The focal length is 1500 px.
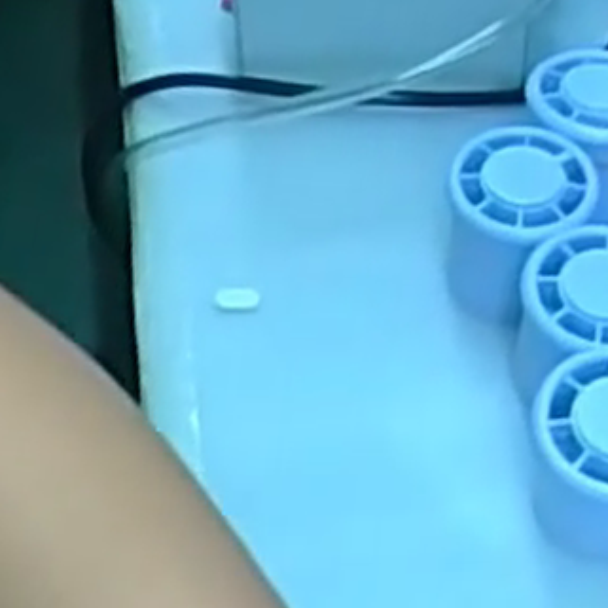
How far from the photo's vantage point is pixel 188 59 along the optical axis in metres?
0.674

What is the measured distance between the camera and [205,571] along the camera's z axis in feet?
0.883

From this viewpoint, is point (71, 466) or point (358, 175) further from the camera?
point (358, 175)

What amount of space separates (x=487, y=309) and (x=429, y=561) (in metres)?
0.102

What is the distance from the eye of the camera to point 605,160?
575 millimetres

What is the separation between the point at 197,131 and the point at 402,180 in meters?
0.088

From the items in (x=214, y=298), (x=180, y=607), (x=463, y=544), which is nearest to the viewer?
(x=180, y=607)

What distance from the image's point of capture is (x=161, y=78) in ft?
2.173

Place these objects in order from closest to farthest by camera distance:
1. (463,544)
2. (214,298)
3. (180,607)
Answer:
1. (180,607)
2. (463,544)
3. (214,298)

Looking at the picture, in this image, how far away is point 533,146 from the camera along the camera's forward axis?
56.5cm

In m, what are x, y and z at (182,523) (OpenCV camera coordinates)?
(-0.022, 0.040, 0.275)

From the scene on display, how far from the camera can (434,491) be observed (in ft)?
1.818

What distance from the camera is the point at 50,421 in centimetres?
27.8

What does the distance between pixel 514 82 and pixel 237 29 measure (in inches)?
4.87

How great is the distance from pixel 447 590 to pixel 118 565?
27.9cm

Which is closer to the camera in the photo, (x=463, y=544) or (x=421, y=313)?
(x=463, y=544)

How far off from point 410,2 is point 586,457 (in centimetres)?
23.8

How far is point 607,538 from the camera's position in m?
0.518

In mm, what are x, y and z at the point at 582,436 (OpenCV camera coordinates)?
(91, 43, 485)

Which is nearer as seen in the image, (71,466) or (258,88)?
(71,466)

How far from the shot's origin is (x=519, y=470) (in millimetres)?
539

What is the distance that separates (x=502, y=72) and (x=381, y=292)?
12.2 cm

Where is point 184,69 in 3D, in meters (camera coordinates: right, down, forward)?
(-0.053, -0.105, 0.676)
